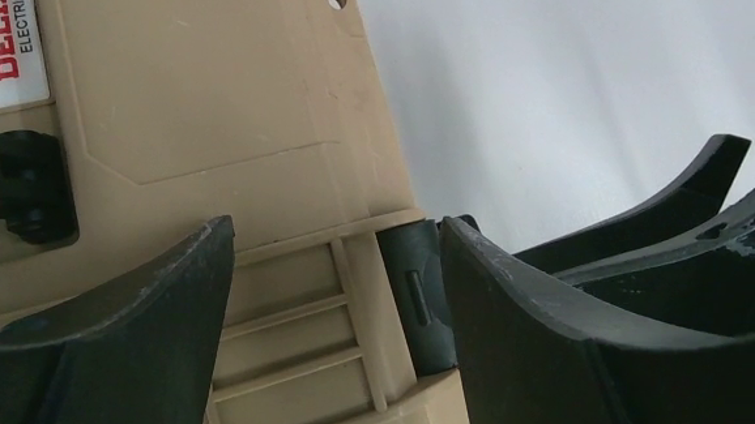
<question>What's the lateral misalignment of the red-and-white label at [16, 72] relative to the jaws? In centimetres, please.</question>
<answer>Left 11.4 cm</answer>
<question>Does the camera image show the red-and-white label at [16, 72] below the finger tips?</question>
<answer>No</answer>
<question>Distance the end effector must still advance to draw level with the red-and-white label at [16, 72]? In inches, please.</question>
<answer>2.4 in</answer>
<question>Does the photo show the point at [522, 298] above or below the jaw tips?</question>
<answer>Below</answer>
